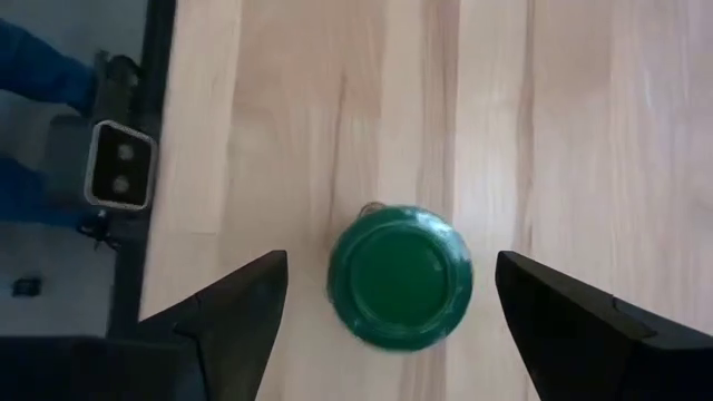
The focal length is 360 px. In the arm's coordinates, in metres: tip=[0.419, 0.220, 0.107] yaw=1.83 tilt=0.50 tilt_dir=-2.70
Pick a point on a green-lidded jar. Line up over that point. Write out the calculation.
Green-lidded jar: pixel (400, 276)
Going straight down, the gripper lands at: (393, 261)
Gap right in the picture ~ 0.002 m
Gap up in the picture ~ -0.005 m
Picture right, in the arm's axes = (cos(yaw), sin(yaw)) = (cos(1.83), sin(1.83)) = (-0.256, 0.967)
Picture up, in the arm's axes = (-sin(yaw), cos(yaw)) = (-0.967, -0.256)
Move = gap right * picture right + gap up * picture up = 0.002 * (-0.256, 0.967) + (-0.005) * (-0.967, -0.256) = (0.004, 0.003) m
Goal = tip + move = (0.419, 0.220) + (0.004, 0.003) = (0.423, 0.223) m
Length of the move = sqrt(0.004**2 + 0.003**2) = 0.005 m
Lined up before the move (within 0.02 m)? 0.005 < 0.02, so yes
